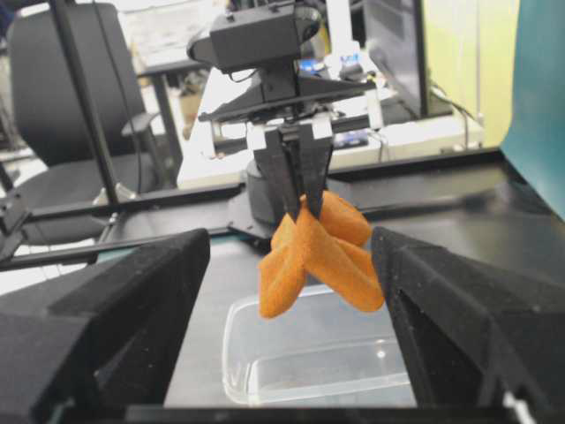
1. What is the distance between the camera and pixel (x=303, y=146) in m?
0.411
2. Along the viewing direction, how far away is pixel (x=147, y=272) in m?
0.109
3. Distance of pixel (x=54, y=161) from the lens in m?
2.022
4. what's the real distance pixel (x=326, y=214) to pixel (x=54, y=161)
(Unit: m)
1.808
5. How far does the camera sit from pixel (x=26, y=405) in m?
0.079
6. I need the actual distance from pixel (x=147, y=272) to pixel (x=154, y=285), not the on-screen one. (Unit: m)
0.004
